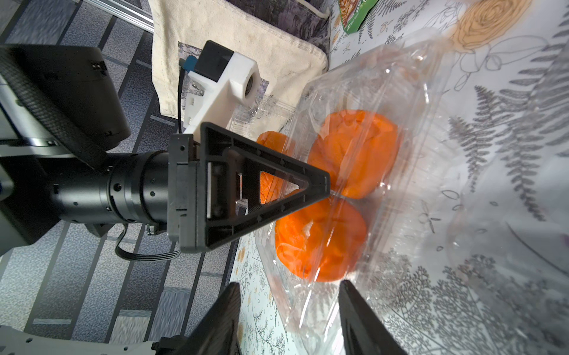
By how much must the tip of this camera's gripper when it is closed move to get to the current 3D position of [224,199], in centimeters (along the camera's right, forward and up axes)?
(-3.9, 2.6, 3.9)

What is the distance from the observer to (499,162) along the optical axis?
0.104 m

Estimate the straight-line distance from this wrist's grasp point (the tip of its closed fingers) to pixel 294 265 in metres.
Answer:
0.055

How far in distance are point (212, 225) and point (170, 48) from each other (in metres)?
0.367

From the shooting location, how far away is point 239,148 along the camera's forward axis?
126 millimetres

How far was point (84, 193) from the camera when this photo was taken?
14.3 centimetres

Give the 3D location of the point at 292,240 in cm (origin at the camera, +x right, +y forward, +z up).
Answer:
(0.4, 14.9, -4.3)

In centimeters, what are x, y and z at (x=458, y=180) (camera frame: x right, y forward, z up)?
(10.3, 11.9, -0.1)

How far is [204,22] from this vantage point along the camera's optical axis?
31.8 centimetres

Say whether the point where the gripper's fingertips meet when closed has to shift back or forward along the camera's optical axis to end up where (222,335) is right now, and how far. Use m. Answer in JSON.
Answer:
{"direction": "back", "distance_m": 0.025}

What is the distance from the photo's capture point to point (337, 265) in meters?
0.146

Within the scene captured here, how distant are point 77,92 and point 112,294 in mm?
632

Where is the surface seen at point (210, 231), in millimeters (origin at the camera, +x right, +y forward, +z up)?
(-46, 120, -29)

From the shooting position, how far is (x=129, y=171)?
14.4 centimetres

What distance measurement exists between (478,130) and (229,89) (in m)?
0.172

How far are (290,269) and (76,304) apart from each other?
0.684m

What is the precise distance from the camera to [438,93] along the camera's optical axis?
145 mm

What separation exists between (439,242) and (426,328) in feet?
0.154

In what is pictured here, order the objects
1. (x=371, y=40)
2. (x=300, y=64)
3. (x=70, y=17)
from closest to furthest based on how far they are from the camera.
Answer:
(x=371, y=40) < (x=300, y=64) < (x=70, y=17)

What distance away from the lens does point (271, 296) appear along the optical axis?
1.027 ft

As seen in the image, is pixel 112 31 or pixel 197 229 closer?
pixel 197 229

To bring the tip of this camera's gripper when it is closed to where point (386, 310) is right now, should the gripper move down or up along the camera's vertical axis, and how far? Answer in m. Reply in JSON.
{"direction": "down", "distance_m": 0.036}

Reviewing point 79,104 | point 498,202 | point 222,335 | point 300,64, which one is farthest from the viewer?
point 300,64

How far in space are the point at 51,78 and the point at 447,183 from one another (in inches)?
9.74

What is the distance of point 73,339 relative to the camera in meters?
0.496
